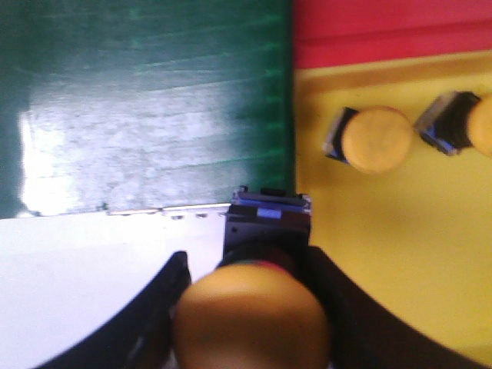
Is the yellow button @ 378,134 too wide to go between the gripper's fingers at their full opening of 8 centimetres? (yes/no)
no
Which vertical direction in the image is the yellow button from the yellow tray @ 407,230? Answer up or down.
up
With the gripper camera fixed, should the yellow tray @ 407,230 be shifted right or left to centre it horizontally?
left
If the camera stays put, does the yellow button need to go right or left to end up horizontally centred?
left
